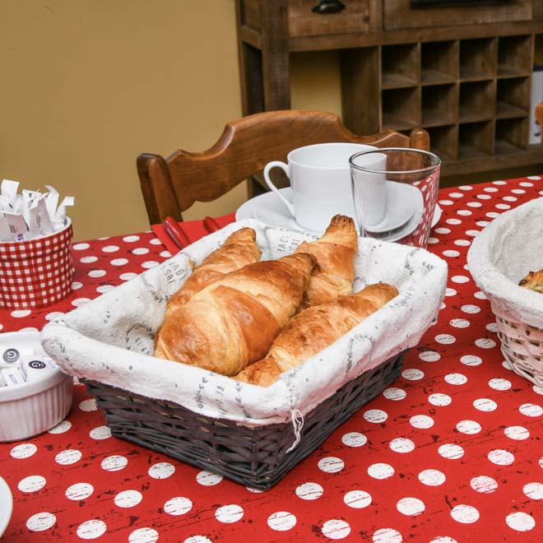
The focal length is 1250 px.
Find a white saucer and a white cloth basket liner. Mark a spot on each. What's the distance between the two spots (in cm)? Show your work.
White saucer: pixel (284, 217), depth ~ 132.0 cm
White cloth basket liner: pixel (213, 394), depth ~ 85.4 cm
Gap across the image ~ 14.1 cm
Depth gap = 132.0 - 85.4 = 46.6 cm
Total distance = sqrt(gap across the image**2 + depth gap**2) = sqrt(14.1**2 + 46.6**2) = 48.7 cm
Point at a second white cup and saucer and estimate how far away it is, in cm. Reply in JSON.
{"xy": [329, 194], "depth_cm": 125.8}
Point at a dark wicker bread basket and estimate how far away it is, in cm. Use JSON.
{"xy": [234, 438], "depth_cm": 88.6}
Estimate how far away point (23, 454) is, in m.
0.949
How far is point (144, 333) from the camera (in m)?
1.002
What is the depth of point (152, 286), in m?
1.010
